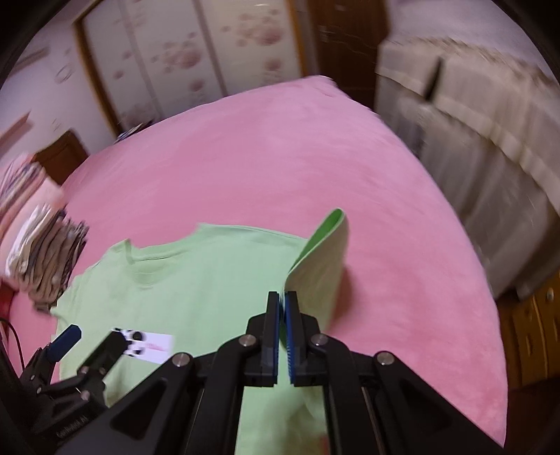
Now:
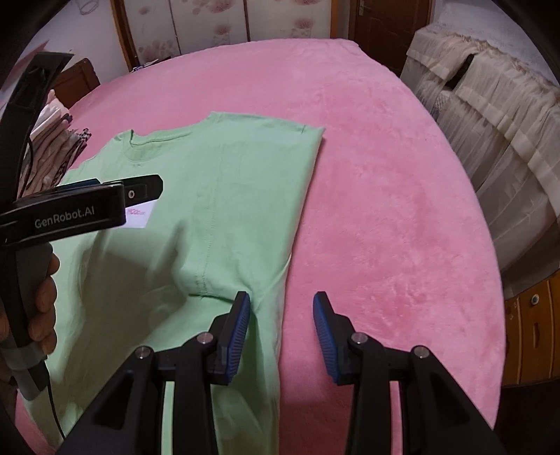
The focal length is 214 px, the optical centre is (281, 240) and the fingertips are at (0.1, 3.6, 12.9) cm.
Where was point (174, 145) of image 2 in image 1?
[174, 267]
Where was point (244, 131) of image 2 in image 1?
[237, 250]
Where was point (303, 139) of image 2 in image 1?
[297, 254]
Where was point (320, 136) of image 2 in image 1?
[313, 249]
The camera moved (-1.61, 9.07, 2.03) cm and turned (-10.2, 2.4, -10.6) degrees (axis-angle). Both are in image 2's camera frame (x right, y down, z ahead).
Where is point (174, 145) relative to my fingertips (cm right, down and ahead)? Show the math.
In image 1: (174, 267)
Lens distortion: too large to triangulate
Depth by eye ≈ 24.0 cm
Right of the camera ≈ -14.3 cm
Down from the camera ≈ -12.8 cm
From the fingertips = (right, down, depth) − fingertips = (-14.3, -12.8, 24.0) − (0.1, 3.6, 12.9) = (-14.4, -16.4, 11.1) cm
Between the fingers? no
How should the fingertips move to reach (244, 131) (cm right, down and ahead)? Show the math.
In image 1: (237, 250)
Lens distortion: too large to triangulate
Depth by eye ≈ 23.3 cm
Right of the camera ≈ -4.5 cm
Down from the camera ≈ -13.3 cm
From the fingertips = (right, down, depth) − fingertips = (-4.5, -13.3, 23.3) − (0.1, 3.6, 12.9) = (-4.6, -16.9, 10.4) cm
Between the fingers? no
